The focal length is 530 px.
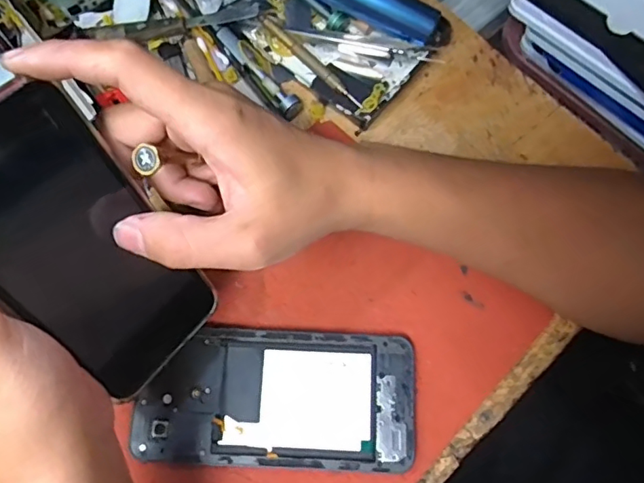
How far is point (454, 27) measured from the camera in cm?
39.3

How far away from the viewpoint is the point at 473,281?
1.105 feet

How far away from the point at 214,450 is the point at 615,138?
36.4cm

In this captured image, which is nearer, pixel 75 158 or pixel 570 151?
pixel 75 158

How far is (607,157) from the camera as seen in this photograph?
361mm

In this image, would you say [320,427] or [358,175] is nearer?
[358,175]

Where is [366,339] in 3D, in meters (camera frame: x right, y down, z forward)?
(0.027, 0.059, 0.326)

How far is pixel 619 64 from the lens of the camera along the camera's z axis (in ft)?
1.13

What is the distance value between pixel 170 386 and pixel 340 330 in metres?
0.11

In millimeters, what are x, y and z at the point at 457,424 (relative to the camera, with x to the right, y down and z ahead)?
(81, 109, 322)

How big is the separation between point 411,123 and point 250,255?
195 millimetres

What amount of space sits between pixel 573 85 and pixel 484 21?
135 mm

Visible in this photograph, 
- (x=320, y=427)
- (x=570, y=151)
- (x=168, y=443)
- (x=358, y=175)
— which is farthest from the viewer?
(x=320, y=427)

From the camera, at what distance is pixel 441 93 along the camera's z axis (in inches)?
14.96

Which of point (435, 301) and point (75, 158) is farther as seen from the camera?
point (435, 301)

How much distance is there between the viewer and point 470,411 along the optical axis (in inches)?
12.78

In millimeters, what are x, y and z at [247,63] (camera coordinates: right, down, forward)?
(-53, -127, 370)

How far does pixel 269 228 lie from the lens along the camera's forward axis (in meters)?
0.23

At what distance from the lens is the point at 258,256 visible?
23.2 cm

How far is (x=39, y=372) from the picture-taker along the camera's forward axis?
0.617 ft

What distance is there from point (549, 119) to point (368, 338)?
0.20 meters

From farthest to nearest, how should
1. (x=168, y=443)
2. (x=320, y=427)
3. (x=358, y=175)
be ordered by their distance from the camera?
(x=320, y=427)
(x=168, y=443)
(x=358, y=175)

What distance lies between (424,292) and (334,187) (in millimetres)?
118
